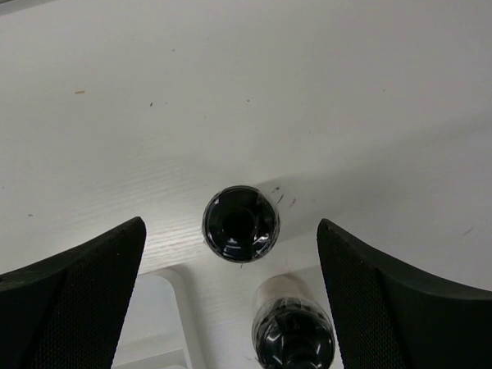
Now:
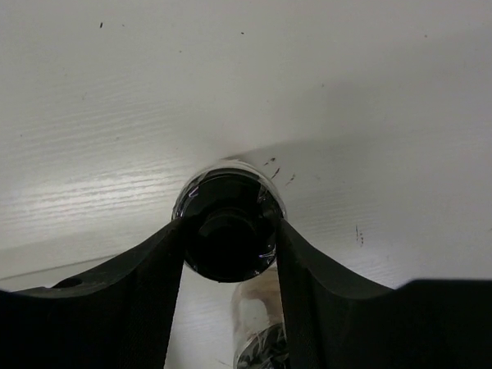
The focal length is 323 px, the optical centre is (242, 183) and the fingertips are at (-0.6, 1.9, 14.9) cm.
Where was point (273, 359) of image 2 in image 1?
[276, 317]
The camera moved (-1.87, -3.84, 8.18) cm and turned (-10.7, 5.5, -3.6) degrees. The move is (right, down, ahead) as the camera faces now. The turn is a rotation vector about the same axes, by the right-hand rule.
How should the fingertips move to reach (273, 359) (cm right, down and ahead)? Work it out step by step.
Match in image 1: (276, 317)
Lens distortion: small
With the camera's turn undone = (276, 317) rotated by (10.7, -5.5, 3.6) degrees = (238, 251)
Parallax in y = 251 - 359 = -108 px
Pixels from centre = 251 - 183 = 68 px
Depth = (focal length * move down - pixels from centre * move ahead) / parallax = (323 * (-3.84) - 68 * 8.18) / (-108) = (-1240.32 - 556.24) / (-108) = -1796.56 / (-108) = 16.6 cm
Right of the camera = (x - centre x) * depth / focal length = (273 - 242) * 16.6 / 323 = 1.6 cm
Down from the camera = (y - centre y) * depth / focal length = (359 - 183) * 16.6 / 323 = 9.0 cm
Offset = (right, down, depth) - fingertips = (1.6, 9.0, 16.6) - (-0.6, 1.9, 14.9) = (2.2, 7.1, 1.7) cm
Between the fingers? no
